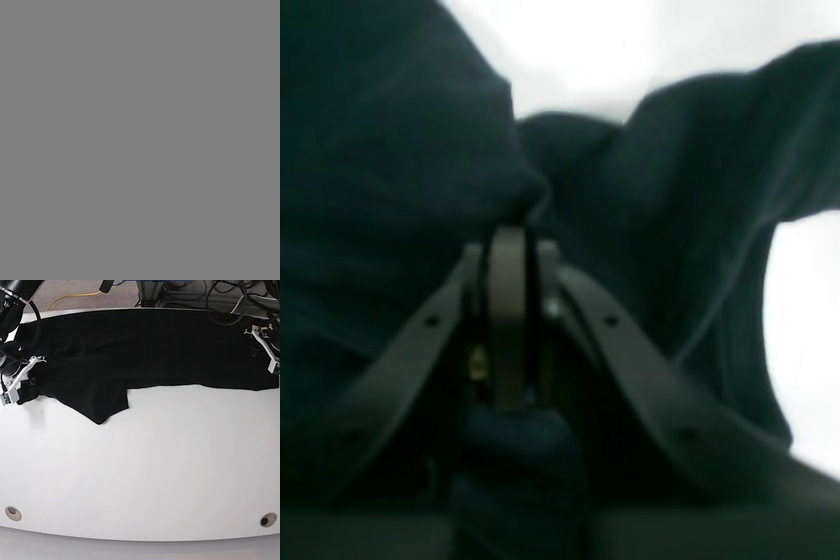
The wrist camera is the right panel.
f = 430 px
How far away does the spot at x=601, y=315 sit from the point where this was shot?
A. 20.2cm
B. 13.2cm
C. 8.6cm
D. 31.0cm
C

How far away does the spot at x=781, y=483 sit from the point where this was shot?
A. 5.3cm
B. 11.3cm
A

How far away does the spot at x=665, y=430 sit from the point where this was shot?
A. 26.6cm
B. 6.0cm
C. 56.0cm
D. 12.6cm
B

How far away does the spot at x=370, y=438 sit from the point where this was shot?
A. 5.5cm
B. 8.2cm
A

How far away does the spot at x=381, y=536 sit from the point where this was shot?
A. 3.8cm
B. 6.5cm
A

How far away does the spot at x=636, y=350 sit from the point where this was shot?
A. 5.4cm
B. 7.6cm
B

